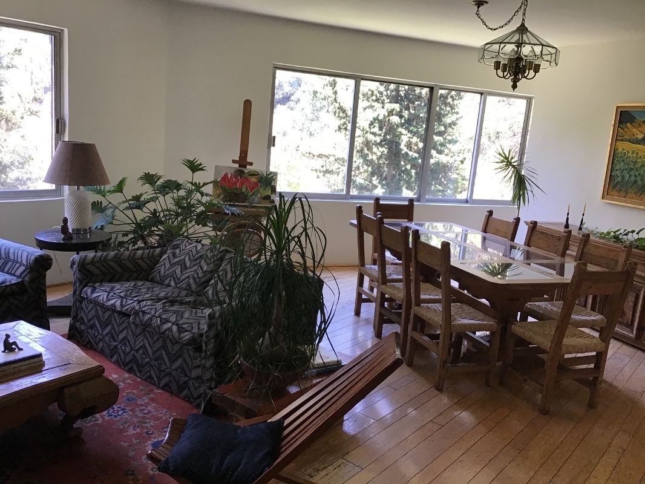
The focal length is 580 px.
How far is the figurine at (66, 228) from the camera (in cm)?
463.4
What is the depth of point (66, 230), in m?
4.591
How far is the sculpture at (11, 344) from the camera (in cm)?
266.2
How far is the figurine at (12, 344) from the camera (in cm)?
266.2
